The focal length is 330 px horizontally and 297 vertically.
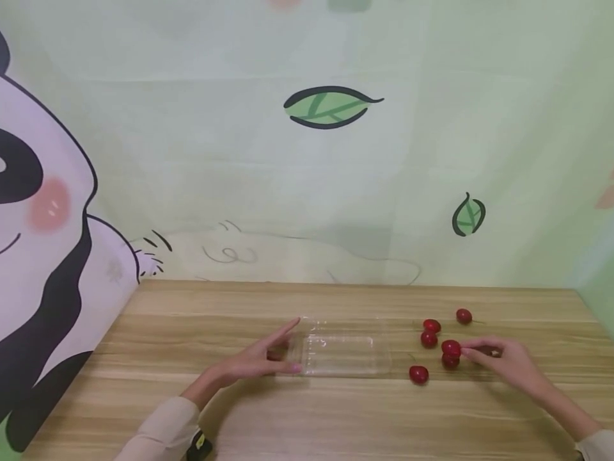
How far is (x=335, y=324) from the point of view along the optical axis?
2.097 ft

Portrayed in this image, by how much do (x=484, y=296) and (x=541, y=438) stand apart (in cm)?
31.3

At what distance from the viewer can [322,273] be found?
75.4cm

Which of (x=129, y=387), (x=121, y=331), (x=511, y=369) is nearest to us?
(x=511, y=369)

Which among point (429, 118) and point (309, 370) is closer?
point (429, 118)

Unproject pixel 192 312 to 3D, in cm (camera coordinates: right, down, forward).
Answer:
(-24.3, 19.4, 72.9)

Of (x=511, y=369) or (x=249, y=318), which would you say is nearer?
(x=511, y=369)

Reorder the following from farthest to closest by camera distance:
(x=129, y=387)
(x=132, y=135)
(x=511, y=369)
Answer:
(x=129, y=387) → (x=132, y=135) → (x=511, y=369)

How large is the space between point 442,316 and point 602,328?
0.309 meters

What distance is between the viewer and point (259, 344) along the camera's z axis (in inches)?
22.22

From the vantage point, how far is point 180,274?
0.798m

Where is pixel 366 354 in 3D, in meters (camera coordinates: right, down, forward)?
(0.114, 0.262, 0.623)

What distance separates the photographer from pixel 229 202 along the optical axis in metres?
0.616

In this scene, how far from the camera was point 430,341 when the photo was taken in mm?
620

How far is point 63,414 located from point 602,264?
3.325 ft

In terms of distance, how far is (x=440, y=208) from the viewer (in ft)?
1.935

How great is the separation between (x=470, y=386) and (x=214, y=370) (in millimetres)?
426

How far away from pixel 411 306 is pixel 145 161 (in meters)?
0.604

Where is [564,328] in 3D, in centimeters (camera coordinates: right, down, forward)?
(52.0, 21.9, 63.1)

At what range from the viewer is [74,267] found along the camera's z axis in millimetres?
602

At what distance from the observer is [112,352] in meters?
0.658

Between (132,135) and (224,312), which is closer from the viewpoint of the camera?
(132,135)

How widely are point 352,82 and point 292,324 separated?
464 millimetres
